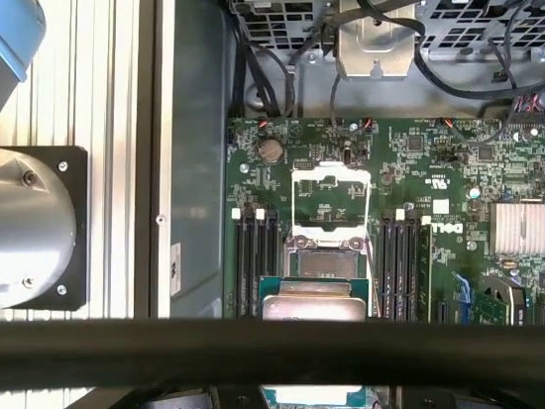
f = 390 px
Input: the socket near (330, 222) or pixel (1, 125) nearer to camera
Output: Between the socket near (330, 222) and pixel (1, 125), the one more in the foreground is the socket near (330, 222).
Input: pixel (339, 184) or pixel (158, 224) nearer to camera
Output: Between pixel (339, 184) and pixel (158, 224), the one more in the foreground is pixel (158, 224).
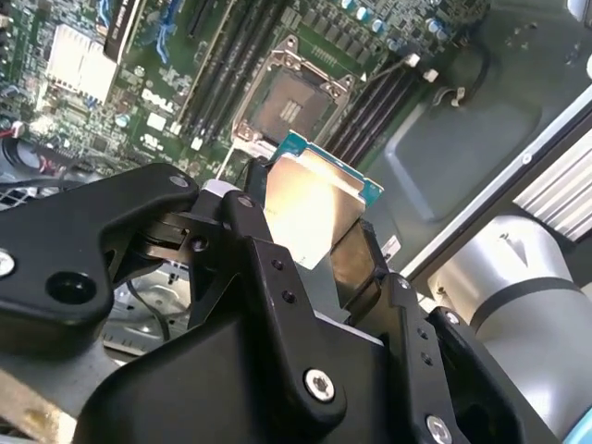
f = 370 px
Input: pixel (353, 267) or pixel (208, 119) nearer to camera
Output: Between pixel (353, 267) and pixel (208, 119), the one more in the foreground is pixel (353, 267).
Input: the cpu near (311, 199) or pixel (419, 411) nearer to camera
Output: Between the cpu near (311, 199) and pixel (419, 411), the one more in the foreground is pixel (419, 411).
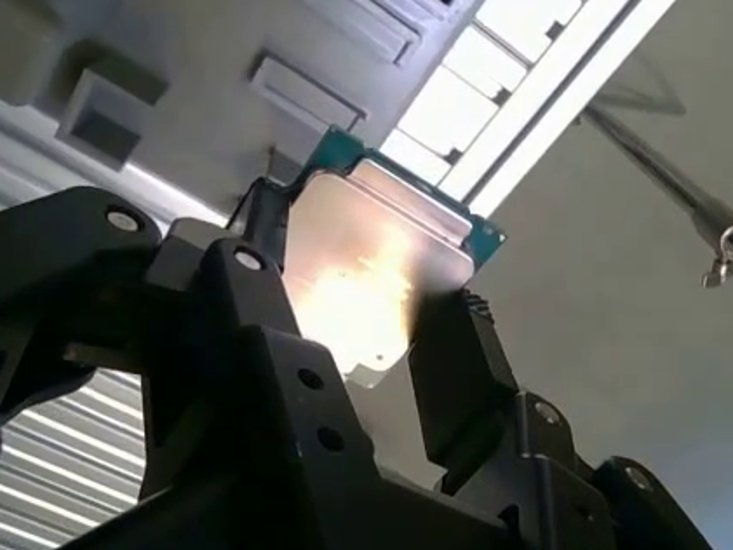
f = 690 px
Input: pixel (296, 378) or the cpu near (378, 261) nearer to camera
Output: Between pixel (296, 378) and the cpu near (378, 261), the one more in the foreground is pixel (296, 378).
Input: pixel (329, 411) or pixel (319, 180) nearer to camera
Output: Between pixel (329, 411) and pixel (319, 180), the one more in the foreground is pixel (329, 411).
